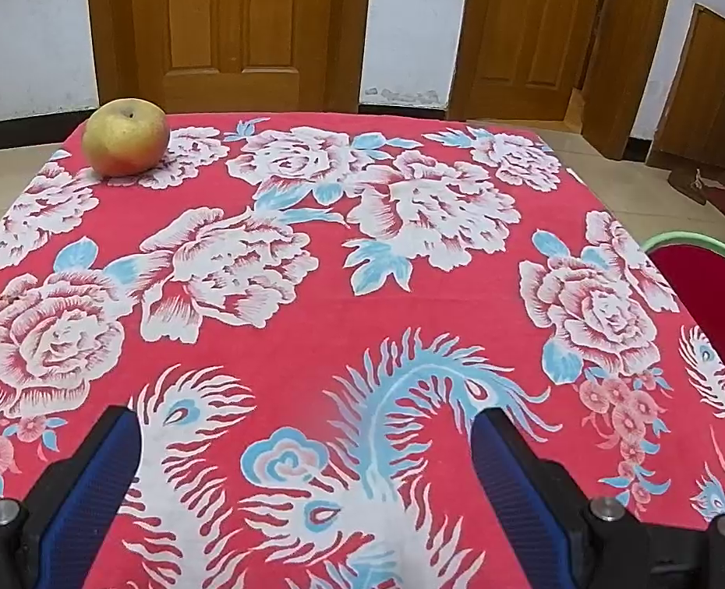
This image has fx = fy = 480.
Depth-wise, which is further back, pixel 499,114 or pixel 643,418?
Pixel 499,114
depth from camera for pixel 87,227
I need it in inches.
Approx. 12.2 in
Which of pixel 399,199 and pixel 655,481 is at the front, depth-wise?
Pixel 655,481
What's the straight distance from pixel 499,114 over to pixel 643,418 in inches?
Approx. 84.9 in
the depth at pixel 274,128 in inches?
Approx. 18.4 in
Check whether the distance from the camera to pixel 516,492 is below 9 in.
Yes
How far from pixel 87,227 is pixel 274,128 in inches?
Approx. 9.0 in
